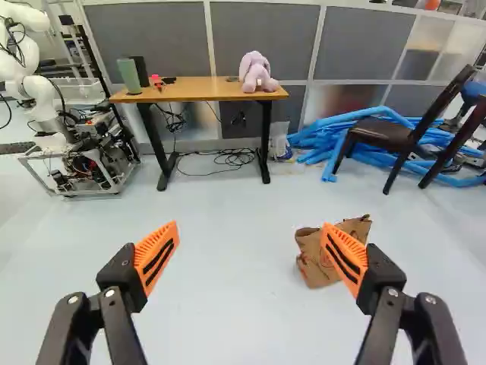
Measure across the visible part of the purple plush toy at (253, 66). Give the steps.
Actual size ≈ 23.6 cm
Edges: (248, 52), (261, 88)
Size in pixels = √((261 - 248)² + (88 - 52)²) = 38 px
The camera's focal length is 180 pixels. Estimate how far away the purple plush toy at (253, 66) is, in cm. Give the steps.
Distance = focal length · actual size / size in pixels = 180 · 23.6 / 38 = 111.8 cm
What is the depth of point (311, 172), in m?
1.695
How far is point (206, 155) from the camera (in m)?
1.907
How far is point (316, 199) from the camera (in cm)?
143.0
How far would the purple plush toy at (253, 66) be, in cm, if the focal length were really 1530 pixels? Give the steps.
Distance = focal length · actual size / size in pixels = 1530 · 23.6 / 38 = 950.2 cm
